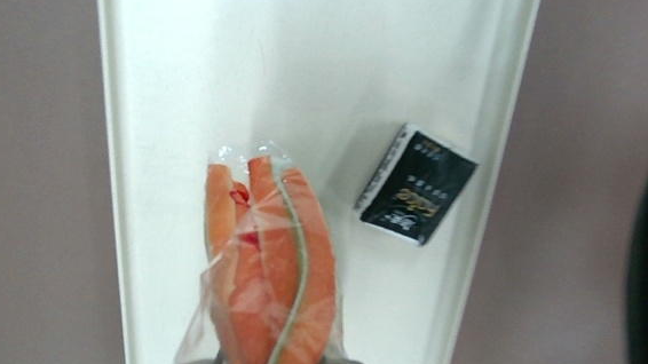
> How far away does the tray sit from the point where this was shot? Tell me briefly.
Depth: 277 millimetres.
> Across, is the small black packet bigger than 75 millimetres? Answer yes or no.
no
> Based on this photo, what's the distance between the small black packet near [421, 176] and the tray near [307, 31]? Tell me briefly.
Just about 119 millimetres.
